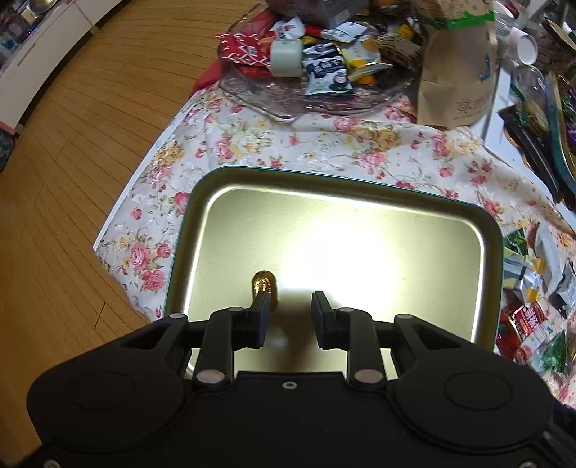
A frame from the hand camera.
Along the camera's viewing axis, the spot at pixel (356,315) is 98mm out.
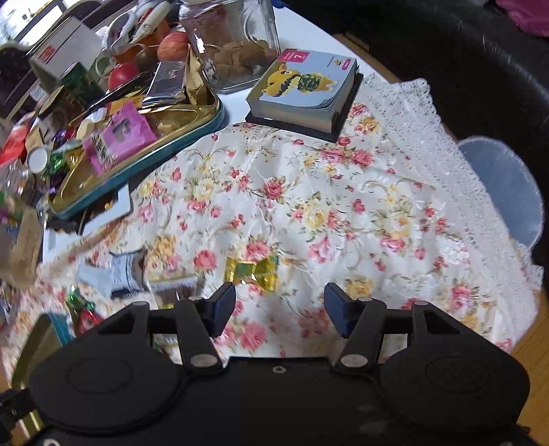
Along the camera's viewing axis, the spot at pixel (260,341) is 226mm out.
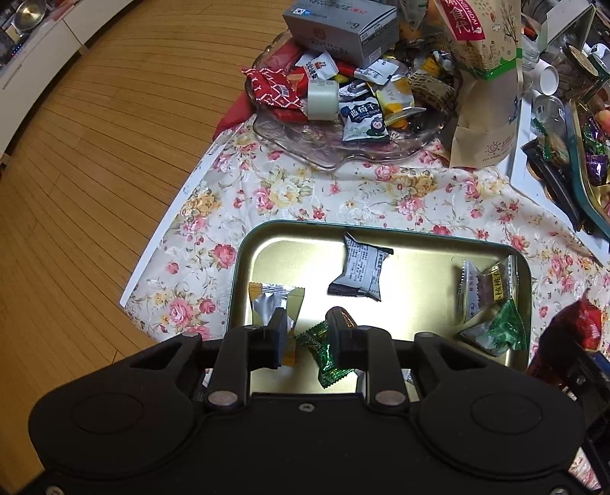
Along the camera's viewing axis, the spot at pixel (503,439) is 37mm out.
